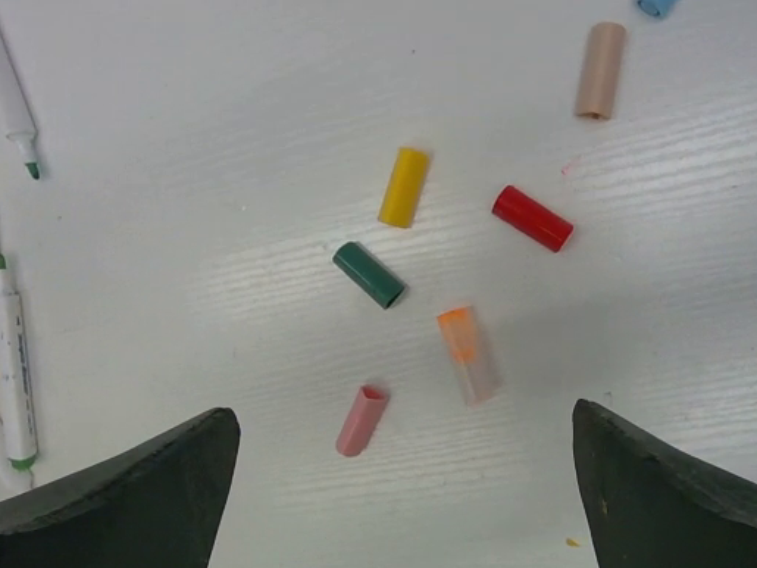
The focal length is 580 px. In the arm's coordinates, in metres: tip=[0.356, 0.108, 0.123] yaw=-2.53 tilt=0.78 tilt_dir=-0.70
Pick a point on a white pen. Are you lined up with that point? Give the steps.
White pen: at (13, 353)
Spot straight below the gripper: (468, 363)
Offset right in the image ≈ -0.228 m
Offset up in the image ≈ 0.001 m
Image right, in the arm's axes = (cos(yaw), sin(yaw)) = (cos(-2.53), sin(-2.53)) = (-0.819, -0.574)
Image up, in the arm's axes = (-sin(yaw), cos(yaw)) = (0.574, -0.819)
Move = offset right · image right + offset up · image up = -0.228 · (-0.819, -0.574) + 0.001 · (0.574, -0.819) = (0.187, 0.130) m
Target = tip + move = (0.356, 0.108) + (0.187, 0.130) = (0.543, 0.238) m
Distance to move = √(0.187² + 0.130²) = 0.228 m
Lined up (within 0.02 m)? 0.228 ≥ 0.02, so no
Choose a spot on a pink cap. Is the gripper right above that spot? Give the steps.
Pink cap: at (369, 405)
Spot straight below the gripper: (468, 363)
Offset right in the image ≈ -0.041 m
Offset up in the image ≈ -0.018 m
Image right, in the arm's axes = (cos(yaw), sin(yaw)) = (cos(-2.53), sin(-2.53)) = (-0.819, -0.574)
Image up, in the arm's axes = (-sin(yaw), cos(yaw)) = (0.574, -0.819)
Move = offset right · image right + offset up · image up = -0.041 · (-0.819, -0.574) + (-0.018) · (0.574, -0.819) = (0.023, 0.038) m
Target = tip + move = (0.356, 0.108) + (0.023, 0.038) = (0.379, 0.146) m
Distance to move = √(0.023² + 0.038²) = 0.044 m
Lined up (within 0.02 m)? 0.044 ≥ 0.02, so no
